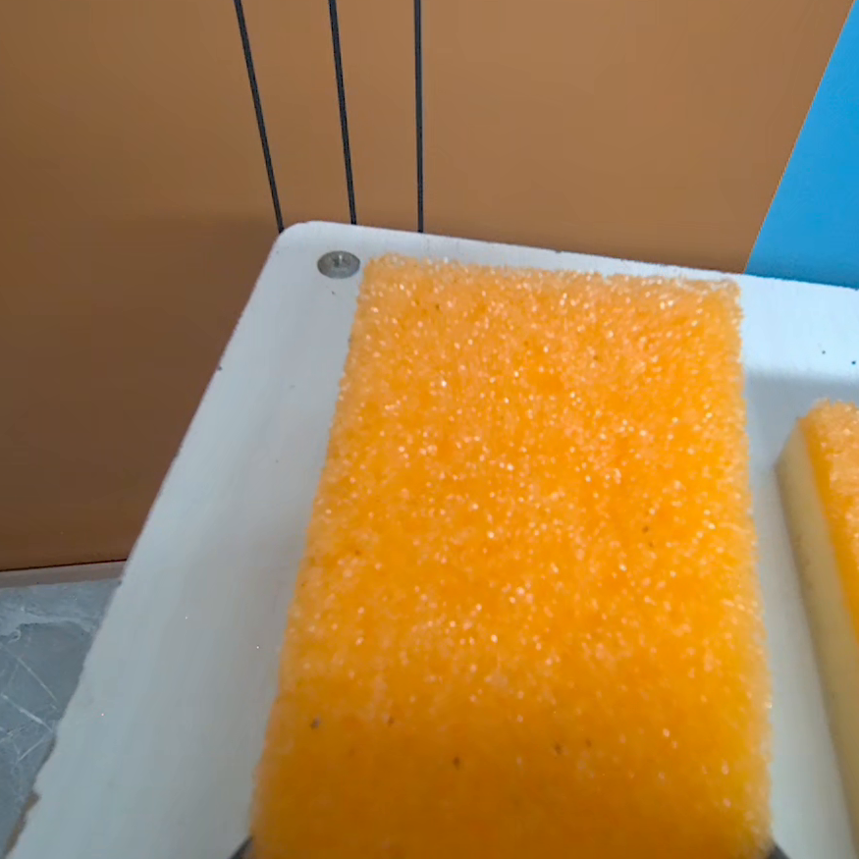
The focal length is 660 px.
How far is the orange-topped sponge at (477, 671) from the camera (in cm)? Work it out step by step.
True span ~ 6.7 cm
Opposite edges: (281, 671), (765, 671)
Span in the image = 765 - 281 = 484 px
Distance from the camera = focal length * true span / span in the image = 660 * 6.7 / 484 = 9.1 cm
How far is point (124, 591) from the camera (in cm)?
12.7
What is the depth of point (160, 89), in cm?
28.8
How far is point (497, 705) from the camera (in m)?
0.09
